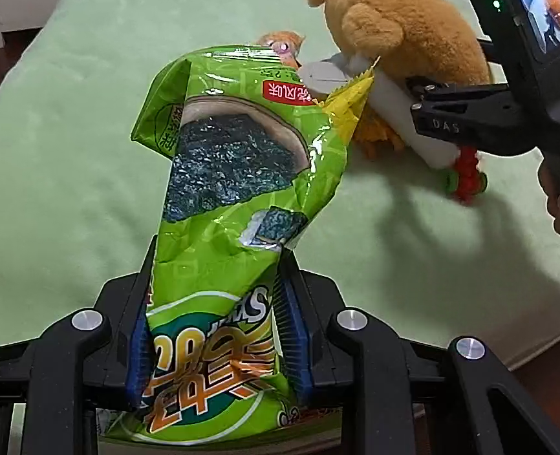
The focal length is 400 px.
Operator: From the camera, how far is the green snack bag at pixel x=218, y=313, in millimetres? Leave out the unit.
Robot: 85
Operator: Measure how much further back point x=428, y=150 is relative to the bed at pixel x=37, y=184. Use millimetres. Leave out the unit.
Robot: 48
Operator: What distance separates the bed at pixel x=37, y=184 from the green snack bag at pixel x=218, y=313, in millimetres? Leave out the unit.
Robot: 245
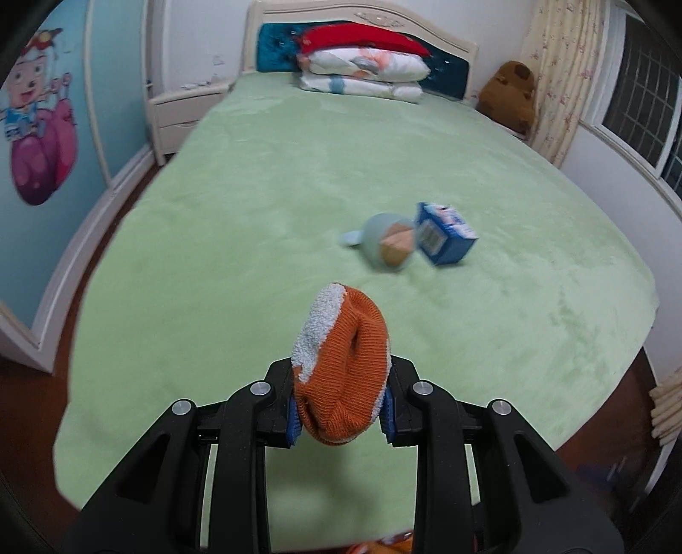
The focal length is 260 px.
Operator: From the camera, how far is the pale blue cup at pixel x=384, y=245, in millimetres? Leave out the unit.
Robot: 255
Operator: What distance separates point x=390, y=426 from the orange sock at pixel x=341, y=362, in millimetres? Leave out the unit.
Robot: 24
